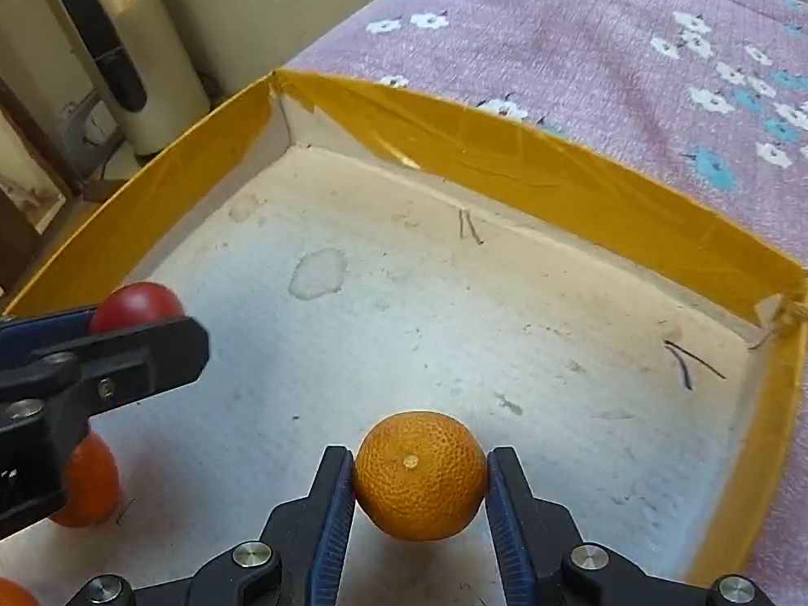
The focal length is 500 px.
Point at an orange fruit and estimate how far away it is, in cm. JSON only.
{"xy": [419, 466], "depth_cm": 10.5}
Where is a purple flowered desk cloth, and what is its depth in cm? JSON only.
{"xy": [735, 91], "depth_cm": 21.9}
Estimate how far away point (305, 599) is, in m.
0.07
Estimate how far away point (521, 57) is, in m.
0.26
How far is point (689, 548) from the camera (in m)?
0.11
